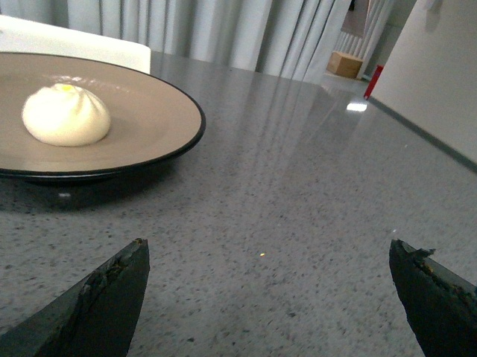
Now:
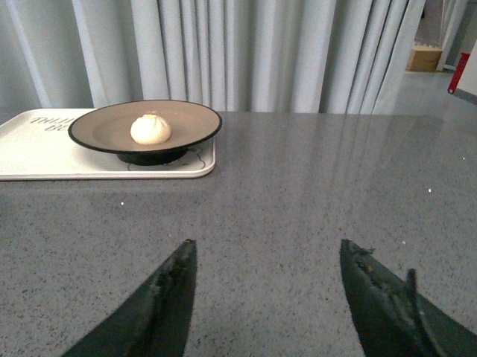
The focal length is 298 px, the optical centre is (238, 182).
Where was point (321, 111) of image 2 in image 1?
[257, 70]
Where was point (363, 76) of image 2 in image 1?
[298, 42]
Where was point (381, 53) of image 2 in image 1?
[316, 21]
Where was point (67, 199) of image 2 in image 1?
out of view
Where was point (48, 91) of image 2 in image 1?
out of view
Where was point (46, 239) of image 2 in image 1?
out of view
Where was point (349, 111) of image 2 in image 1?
[283, 75]
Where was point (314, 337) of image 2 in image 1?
[240, 221]
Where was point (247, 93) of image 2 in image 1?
[186, 39]
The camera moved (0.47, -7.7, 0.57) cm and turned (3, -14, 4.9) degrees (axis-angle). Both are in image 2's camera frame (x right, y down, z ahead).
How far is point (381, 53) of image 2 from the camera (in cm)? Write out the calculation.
Same point in image 1: (316, 21)
Lens distortion: small
Corrected for the turn = (316, 21) rotated by (-3, 14, -4.9) degrees = (382, 17)
Shift in y = 17 − 53 = -36 px
Pixels from centre = 17 − 182 = -165 px
Depth = (focal length × move down − pixels from centre × move ahead) / shift = (298 × (-7.7) − (-165) × 0.57) / (-36) = (-2294.6 − (-94.05)) / (-36) = -2200.55 / (-36) = 61.1 cm
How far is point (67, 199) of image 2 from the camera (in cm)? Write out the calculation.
Same point in image 1: out of view, so can't triangulate
Depth ≈ 37.0 cm
